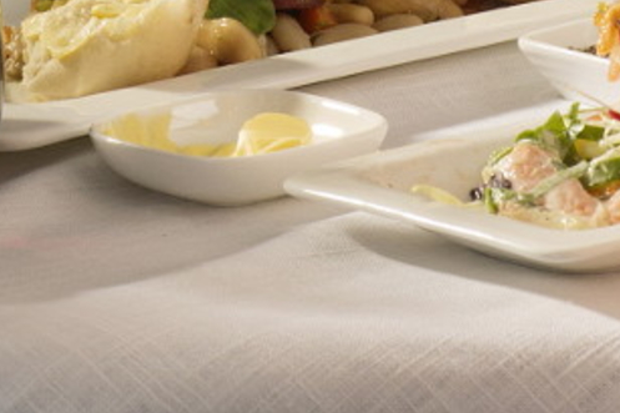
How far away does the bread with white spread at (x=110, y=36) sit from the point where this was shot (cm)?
86.2 cm
